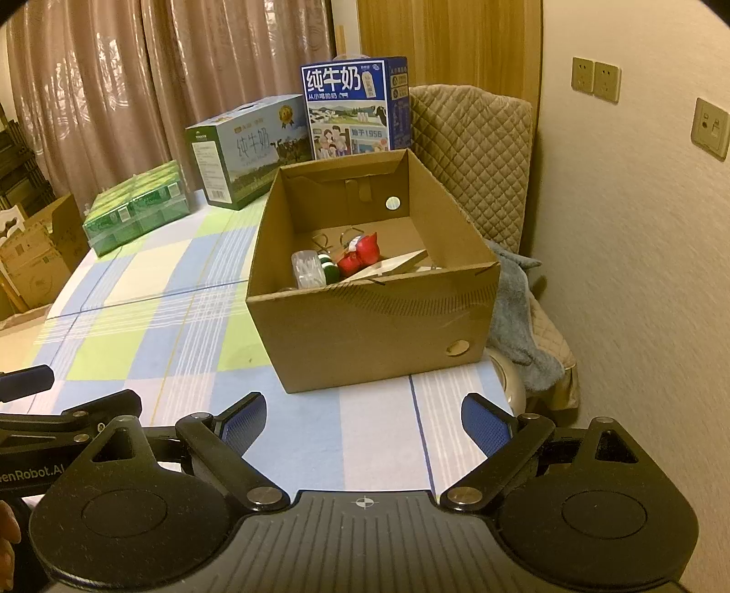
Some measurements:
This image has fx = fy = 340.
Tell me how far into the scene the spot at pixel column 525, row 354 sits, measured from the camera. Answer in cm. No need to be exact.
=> Approx. 68 centimetres.
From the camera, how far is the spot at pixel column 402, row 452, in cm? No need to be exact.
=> Approx. 29 centimetres.
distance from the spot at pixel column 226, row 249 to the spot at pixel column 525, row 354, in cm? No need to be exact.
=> Approx. 64 centimetres.
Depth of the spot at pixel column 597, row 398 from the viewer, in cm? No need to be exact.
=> Approx. 75 centimetres.
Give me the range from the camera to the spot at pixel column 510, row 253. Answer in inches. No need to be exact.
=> Approx. 35 inches.
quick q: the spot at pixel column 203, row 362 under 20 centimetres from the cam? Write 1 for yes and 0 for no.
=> 0
